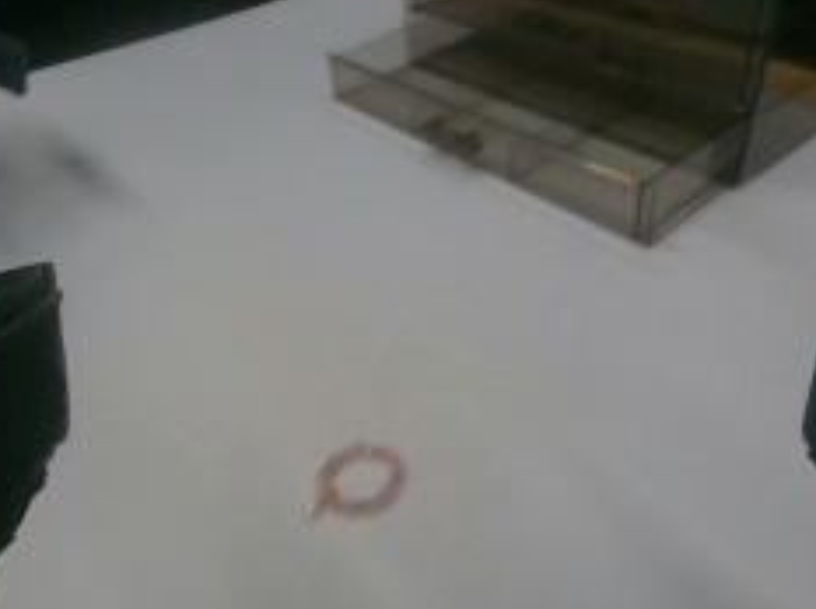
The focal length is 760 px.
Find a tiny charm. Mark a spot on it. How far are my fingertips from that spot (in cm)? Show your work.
Where the fingertips would meet: at (416, 295), depth ≈ 11.2 cm
Tiny charm: at (355, 505), depth ≈ 23.2 cm
Forward = object depth - fingertip depth = 23.2 - 11.2 = 12.0 cm
Right of the fingertips ≈ -0.9 cm
Down from the fingertips ≈ 7.1 cm
Straight-line distance = √(forward² + right² + down²) = √(12.0² + (-0.9)² + 7.1²) = 14.0 cm
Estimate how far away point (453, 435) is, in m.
0.250
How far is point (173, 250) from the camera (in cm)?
35.4
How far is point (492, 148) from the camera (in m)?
0.374
